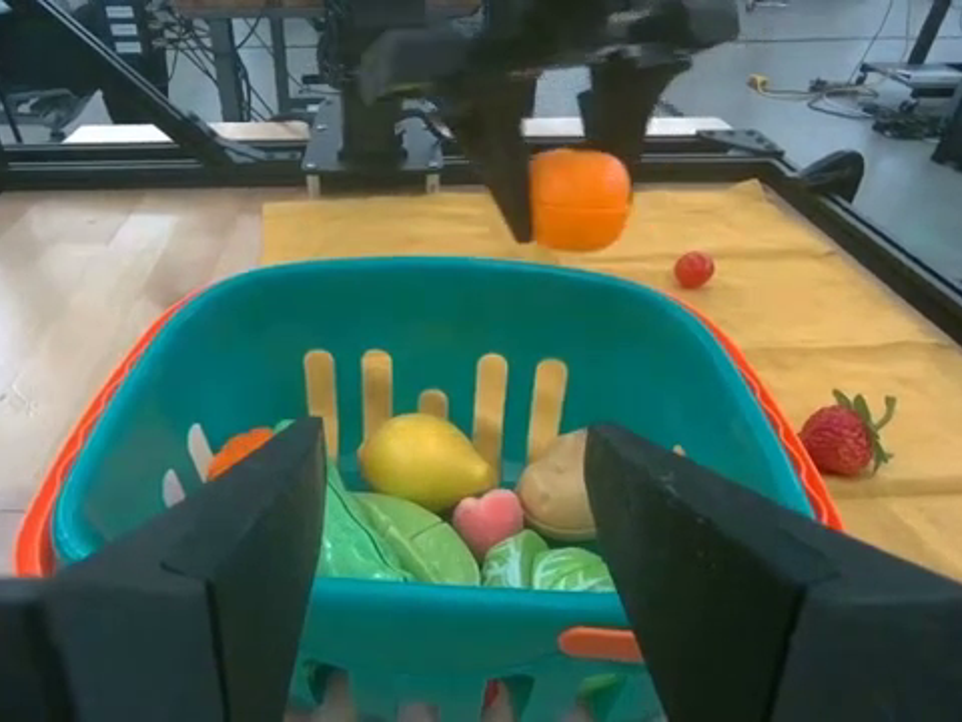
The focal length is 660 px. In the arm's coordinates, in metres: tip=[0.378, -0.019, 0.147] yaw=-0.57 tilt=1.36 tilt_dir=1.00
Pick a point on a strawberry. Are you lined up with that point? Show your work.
Strawberry: at (840, 430)
Going straight down, the gripper lands: below the image
Offset right in the image ~ 0.201 m
Offset up in the image ~ 0.159 m
Image right, in the arm's axes = (cos(yaw), sin(yaw)) = (cos(-0.57), sin(-0.57)) = (0.842, -0.540)
Image up, in the arm's axes = (-sin(yaw), cos(yaw)) = (0.540, 0.842)
Move = offset right * image right + offset up * image up = 0.201 * (0.842, -0.540) + 0.159 * (0.540, 0.842) = (0.255, 0.025) m
Goal = tip + move = (0.378, -0.019) + (0.255, 0.025) = (0.633, 0.006) m
Distance to move = sqrt(0.255**2 + 0.025**2) = 0.256 m
Lined up (within 0.02 m)? 0.256 >= 0.02, so no
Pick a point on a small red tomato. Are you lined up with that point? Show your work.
Small red tomato: at (694, 269)
Going straight down, the gripper lands: below the image
Offset right in the image ~ 0.193 m
Offset up in the image ~ 0.323 m
Image right, in the arm's axes = (cos(yaw), sin(yaw)) = (cos(-0.57), sin(-0.57)) = (0.842, -0.540)
Image up, in the arm's axes = (-sin(yaw), cos(yaw)) = (0.540, 0.842)
Move = offset right * image right + offset up * image up = 0.193 * (0.842, -0.540) + 0.323 * (0.540, 0.842) = (0.337, 0.168) m
Goal = tip + move = (0.378, -0.019) + (0.337, 0.168) = (0.715, 0.149) m
Distance to move = sqrt(0.337**2 + 0.168**2) = 0.377 m
Lined up (within 0.02 m)? 0.377 >= 0.02, so no
